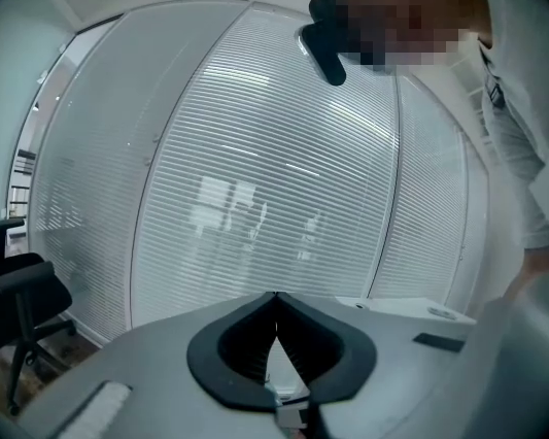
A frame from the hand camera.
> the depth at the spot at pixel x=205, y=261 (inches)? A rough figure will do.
It's roughly 22 inches from the lens.
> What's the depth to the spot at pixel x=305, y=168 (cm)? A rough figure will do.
About 61 centimetres.
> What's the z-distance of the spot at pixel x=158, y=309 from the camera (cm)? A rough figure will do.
I'd estimate 52 centimetres.
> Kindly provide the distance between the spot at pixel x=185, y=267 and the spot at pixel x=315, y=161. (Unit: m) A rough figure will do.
About 0.68 metres, straight-line.
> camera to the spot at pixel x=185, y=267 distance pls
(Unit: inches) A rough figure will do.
22 inches.
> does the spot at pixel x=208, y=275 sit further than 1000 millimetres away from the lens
no
